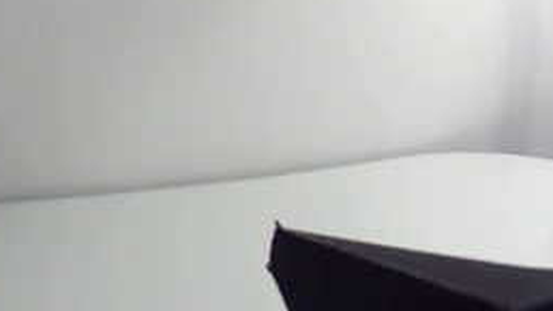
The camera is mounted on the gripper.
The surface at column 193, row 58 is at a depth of 78.0 cm.
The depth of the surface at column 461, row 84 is 106.5 cm.
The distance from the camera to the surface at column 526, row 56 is 115.1 cm.
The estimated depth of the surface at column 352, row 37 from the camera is 89.8 cm.
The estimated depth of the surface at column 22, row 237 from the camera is 62.5 cm.
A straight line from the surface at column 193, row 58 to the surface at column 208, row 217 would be 25.8 cm long.
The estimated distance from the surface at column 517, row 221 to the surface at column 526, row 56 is 59.2 cm.
